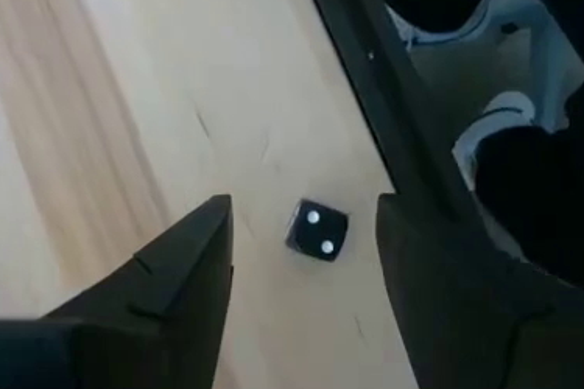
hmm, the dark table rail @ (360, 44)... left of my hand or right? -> right
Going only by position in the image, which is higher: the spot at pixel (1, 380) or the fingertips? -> the fingertips
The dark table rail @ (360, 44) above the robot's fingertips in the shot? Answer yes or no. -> yes
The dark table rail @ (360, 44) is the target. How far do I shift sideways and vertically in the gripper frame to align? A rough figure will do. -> right: 2 cm, then up: 3 cm
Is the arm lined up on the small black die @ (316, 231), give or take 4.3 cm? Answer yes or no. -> yes
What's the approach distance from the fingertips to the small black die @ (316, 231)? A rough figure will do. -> 2 cm
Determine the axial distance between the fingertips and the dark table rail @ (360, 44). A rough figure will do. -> 5 cm
